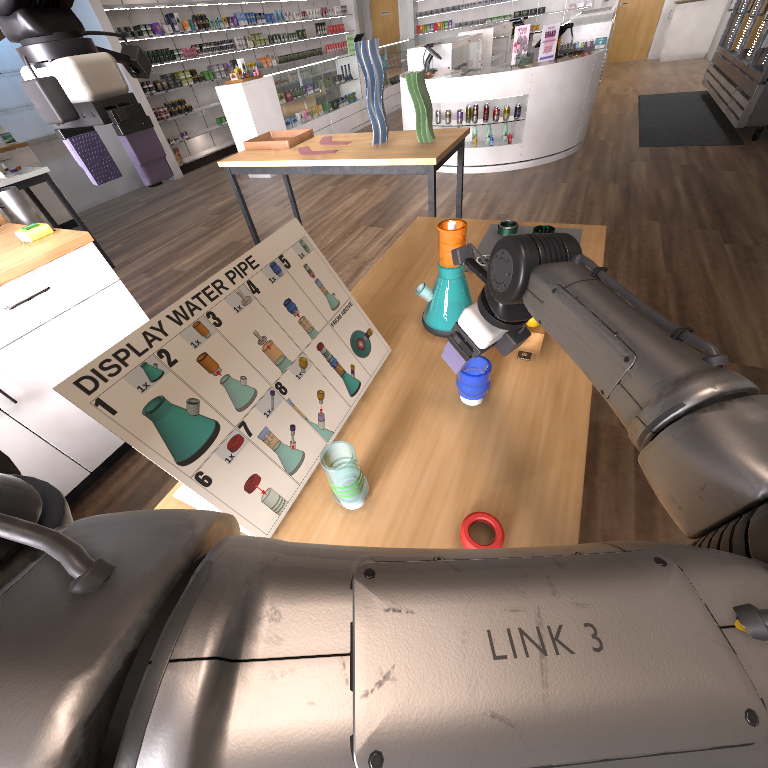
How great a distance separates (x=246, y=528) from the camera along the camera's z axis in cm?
45.4

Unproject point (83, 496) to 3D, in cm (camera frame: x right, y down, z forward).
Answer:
(-135.0, 50.5, 155.1)

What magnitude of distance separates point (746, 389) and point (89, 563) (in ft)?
1.071

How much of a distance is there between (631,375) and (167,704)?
0.292 metres

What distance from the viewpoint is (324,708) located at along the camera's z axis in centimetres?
9.7

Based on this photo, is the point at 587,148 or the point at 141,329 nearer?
the point at 141,329

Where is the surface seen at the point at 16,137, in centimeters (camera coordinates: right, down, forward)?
(-441.9, -296.4, 415.2)

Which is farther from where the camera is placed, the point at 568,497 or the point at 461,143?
the point at 461,143

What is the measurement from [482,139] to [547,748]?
494.1cm

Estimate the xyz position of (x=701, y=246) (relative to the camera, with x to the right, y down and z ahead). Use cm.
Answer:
(215.8, -93.5, 234.7)

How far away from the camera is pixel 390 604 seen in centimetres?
11.7

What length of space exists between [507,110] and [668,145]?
1904 mm

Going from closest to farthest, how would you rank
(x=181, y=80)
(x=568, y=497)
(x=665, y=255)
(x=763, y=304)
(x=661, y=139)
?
(x=568, y=497), (x=763, y=304), (x=665, y=255), (x=661, y=139), (x=181, y=80)

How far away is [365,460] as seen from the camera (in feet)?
1.798

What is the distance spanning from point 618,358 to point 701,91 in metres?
8.304

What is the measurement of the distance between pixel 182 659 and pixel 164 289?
342.3 centimetres

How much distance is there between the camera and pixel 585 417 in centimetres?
55.4

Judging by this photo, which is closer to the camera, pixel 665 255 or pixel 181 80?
pixel 665 255

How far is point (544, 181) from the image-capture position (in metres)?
3.537

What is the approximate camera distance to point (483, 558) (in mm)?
137

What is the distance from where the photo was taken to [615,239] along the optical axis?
255.2 cm

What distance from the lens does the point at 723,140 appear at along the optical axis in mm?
3718

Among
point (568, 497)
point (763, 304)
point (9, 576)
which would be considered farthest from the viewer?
point (763, 304)
